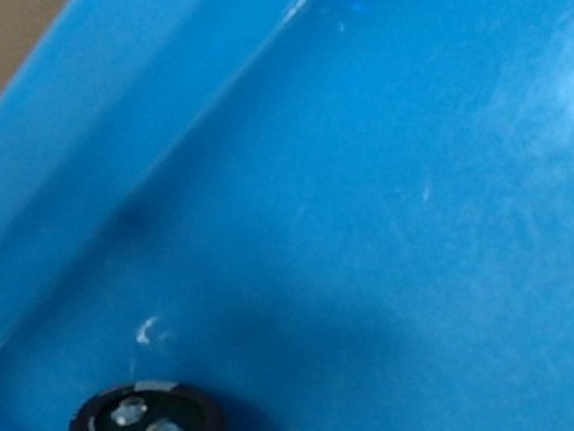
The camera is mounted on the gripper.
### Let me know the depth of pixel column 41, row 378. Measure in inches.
approx. 5.9 inches

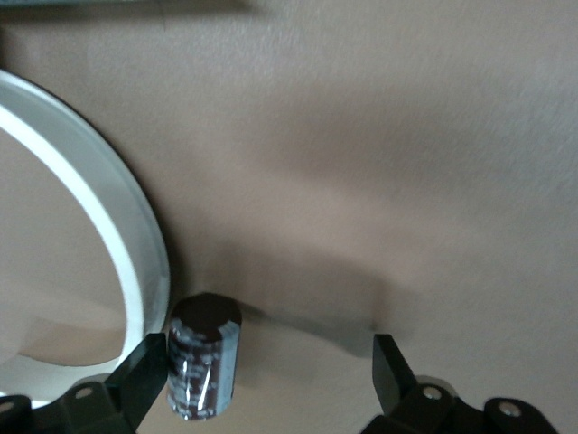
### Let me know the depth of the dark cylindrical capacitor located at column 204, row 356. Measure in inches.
approx. 5.4 inches

